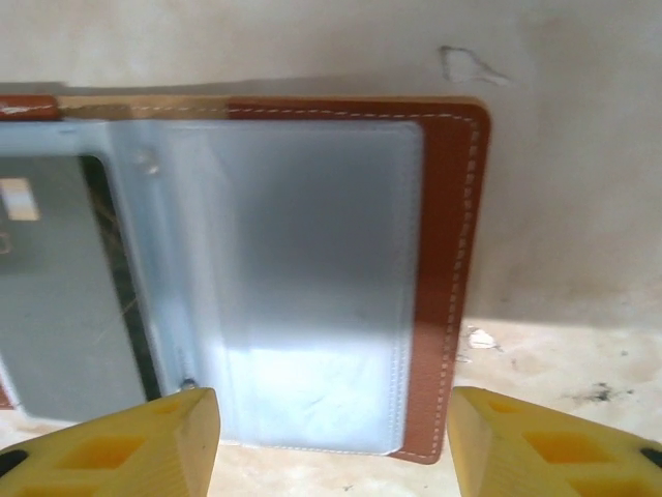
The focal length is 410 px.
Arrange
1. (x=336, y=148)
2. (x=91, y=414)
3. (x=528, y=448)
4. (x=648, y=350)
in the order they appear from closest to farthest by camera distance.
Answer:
(x=528, y=448), (x=336, y=148), (x=648, y=350), (x=91, y=414)

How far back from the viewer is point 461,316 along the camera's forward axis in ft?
0.347

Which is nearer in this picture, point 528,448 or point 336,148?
point 528,448

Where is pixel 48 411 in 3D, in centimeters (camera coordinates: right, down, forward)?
(-9.9, 5.5, 14.0)

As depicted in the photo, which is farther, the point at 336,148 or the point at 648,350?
the point at 648,350

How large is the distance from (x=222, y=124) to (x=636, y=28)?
89mm

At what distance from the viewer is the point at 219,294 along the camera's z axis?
0.108m

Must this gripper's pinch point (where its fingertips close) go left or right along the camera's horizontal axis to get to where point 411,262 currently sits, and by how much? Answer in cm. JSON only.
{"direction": "right", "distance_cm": 1.9}

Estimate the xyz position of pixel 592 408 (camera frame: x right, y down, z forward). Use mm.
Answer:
(79, 47, 122)

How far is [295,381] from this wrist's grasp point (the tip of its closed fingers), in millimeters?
26

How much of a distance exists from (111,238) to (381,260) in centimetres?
6.9

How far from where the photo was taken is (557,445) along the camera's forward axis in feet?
0.233

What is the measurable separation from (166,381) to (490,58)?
123 mm

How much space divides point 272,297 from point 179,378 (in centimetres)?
4.3

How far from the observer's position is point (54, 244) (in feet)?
0.351

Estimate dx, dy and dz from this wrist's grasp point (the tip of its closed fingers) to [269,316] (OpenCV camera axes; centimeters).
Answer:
(-1.7, -1.8, 1.5)

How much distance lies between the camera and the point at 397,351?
0.360 ft

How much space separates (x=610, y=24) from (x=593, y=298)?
65mm

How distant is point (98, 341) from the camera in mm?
120

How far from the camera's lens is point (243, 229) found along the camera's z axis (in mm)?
100

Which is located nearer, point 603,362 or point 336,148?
point 336,148

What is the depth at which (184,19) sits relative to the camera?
0.091m

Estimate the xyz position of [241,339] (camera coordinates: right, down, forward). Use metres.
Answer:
(-0.025, 0.024, 0.113)

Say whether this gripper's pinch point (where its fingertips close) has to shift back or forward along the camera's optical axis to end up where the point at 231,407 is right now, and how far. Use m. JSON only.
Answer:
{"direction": "forward", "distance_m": 0.030}

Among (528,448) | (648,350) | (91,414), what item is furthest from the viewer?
(91,414)

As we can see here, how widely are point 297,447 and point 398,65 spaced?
113 mm

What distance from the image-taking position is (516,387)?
12.1 cm
